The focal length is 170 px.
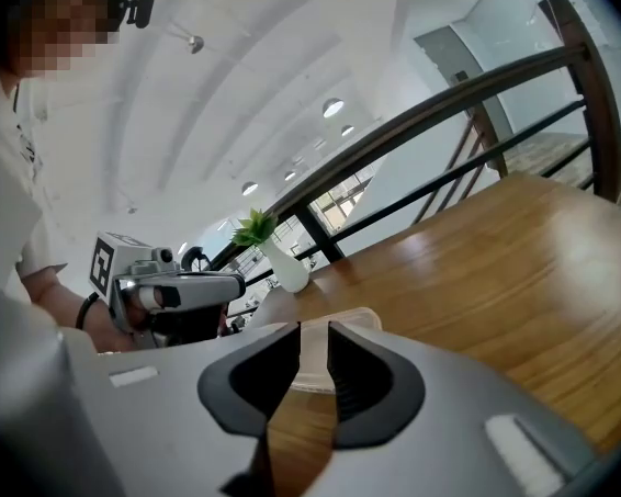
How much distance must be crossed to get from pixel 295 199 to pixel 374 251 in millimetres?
329

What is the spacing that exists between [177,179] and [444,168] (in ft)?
19.214

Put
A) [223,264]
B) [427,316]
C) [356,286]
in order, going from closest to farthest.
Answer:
[427,316] < [356,286] < [223,264]

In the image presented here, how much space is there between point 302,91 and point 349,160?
4866mm

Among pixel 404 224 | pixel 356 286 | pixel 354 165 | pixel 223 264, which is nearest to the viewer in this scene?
pixel 356 286

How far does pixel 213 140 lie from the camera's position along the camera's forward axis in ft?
11.288

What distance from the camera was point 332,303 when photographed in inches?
15.81

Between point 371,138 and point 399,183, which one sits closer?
point 371,138

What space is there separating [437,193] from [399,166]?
1.754 feet

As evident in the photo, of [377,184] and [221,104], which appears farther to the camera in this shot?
[221,104]

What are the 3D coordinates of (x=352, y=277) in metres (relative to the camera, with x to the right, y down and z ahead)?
(0.115, 0.079, 0.443)

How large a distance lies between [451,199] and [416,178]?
1.611 ft

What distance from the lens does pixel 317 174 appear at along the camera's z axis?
0.524 m

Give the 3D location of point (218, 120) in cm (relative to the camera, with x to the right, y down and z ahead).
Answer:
(-215.5, -295.3, 295.5)

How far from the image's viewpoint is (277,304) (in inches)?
23.77

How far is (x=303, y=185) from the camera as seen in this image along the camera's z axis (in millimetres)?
556

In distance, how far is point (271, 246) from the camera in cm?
54.4

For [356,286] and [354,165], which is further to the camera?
[354,165]

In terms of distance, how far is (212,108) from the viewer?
8.305 feet

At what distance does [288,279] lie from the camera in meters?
0.559

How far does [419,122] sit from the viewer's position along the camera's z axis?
34.6 cm

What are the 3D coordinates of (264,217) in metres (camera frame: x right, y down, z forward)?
(-0.147, -0.099, 0.519)

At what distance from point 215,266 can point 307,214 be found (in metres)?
0.693
